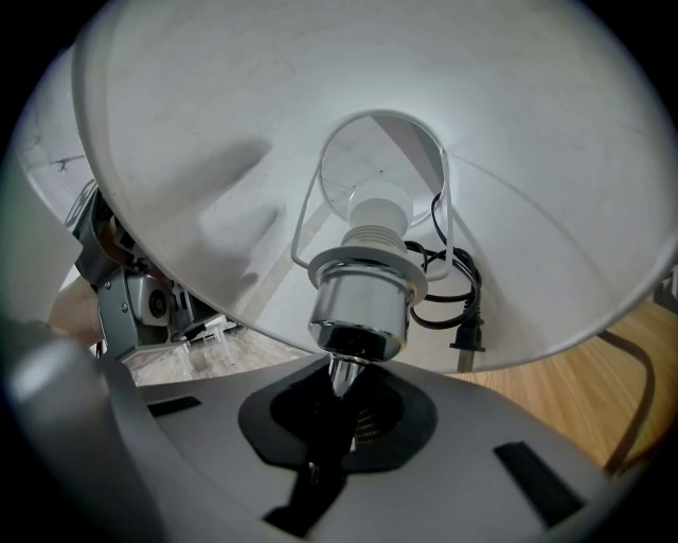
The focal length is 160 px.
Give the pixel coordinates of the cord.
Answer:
(468,331)

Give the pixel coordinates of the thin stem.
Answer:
[339, 373]

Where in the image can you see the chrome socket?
(360,302)

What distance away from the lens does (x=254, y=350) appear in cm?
291.2
